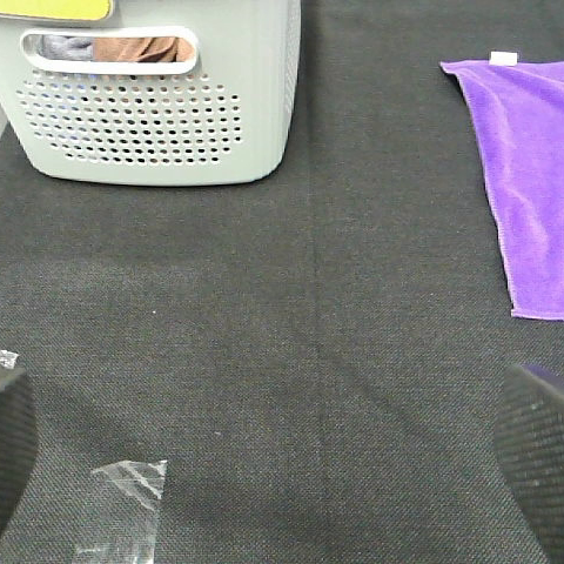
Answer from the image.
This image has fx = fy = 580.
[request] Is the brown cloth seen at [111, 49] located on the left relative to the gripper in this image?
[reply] yes
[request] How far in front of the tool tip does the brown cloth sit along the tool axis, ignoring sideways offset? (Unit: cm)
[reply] 31.6 cm
